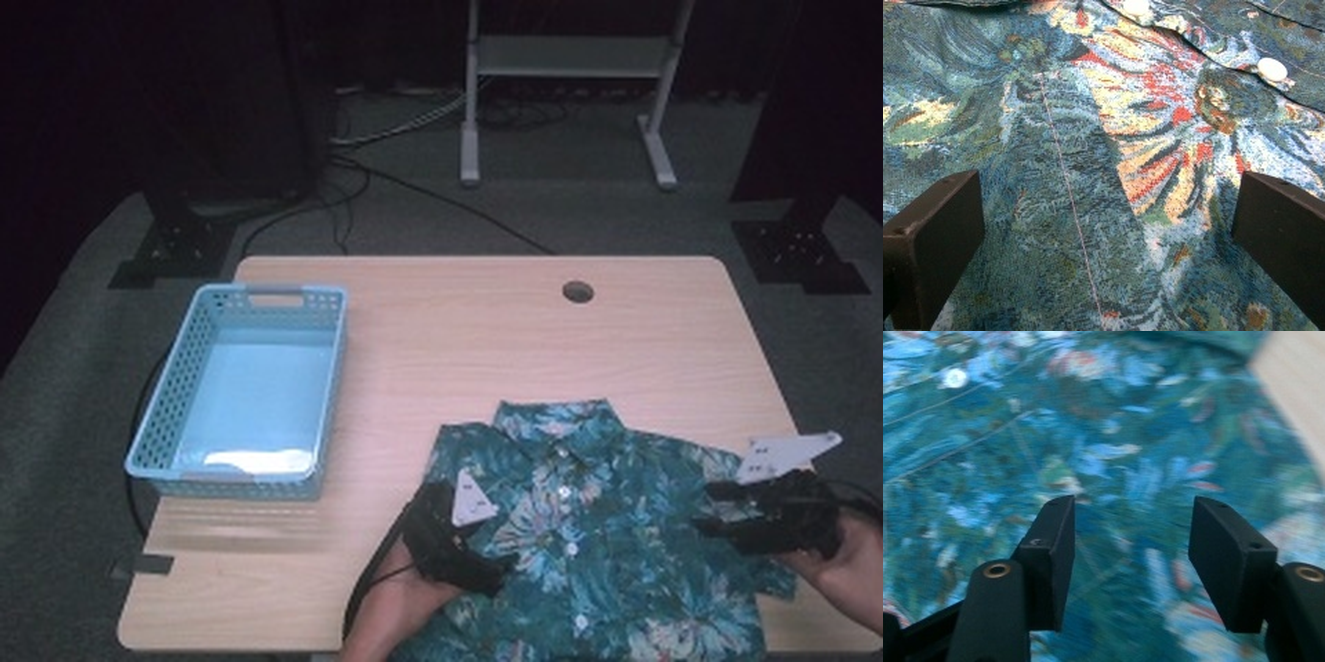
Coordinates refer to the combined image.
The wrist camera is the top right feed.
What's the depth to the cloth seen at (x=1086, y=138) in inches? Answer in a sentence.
By my estimate, the cloth seen at (x=1086, y=138) is 5.7 inches from the camera.
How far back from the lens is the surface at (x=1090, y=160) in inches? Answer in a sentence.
The distance between the lens and the surface at (x=1090, y=160) is 5.5 inches.
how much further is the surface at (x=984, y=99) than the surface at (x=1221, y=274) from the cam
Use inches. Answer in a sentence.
The extra depth of the surface at (x=984, y=99) over the surface at (x=1221, y=274) is 1.2 inches.
